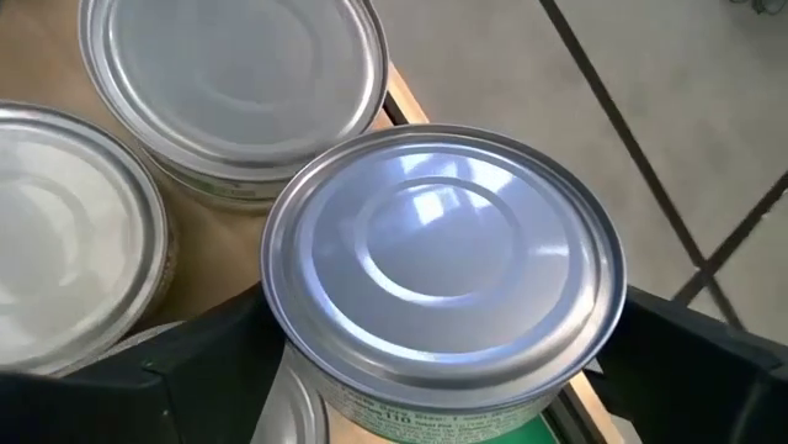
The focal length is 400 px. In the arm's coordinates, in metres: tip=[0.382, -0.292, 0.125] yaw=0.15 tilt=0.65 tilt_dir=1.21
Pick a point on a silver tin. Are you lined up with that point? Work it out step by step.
Silver tin: at (442, 278)
Spot straight below the gripper: (437, 290)
Error right in the picture ≈ -0.009 m
Error up in the picture ≈ 0.002 m
Picture right, in the arm's axes = (cos(yaw), sin(yaw)) = (cos(0.15), sin(0.15)) = (0.989, 0.149)
Picture up, in the arm's axes = (-sin(yaw), cos(yaw)) = (-0.149, 0.989)
Move = error right · picture right + error up · picture up = -0.009 · (0.989, 0.149) + 0.002 · (-0.149, 0.989) = (-0.009, 0.001) m
New position = tip + move = (0.382, -0.292) + (-0.009, 0.001) = (0.373, -0.291) m
Length of the move = √((-0.009)² + 0.001²) = 0.009 m
Lined up (within 0.02 m)? 0.009 < 0.02, so yes
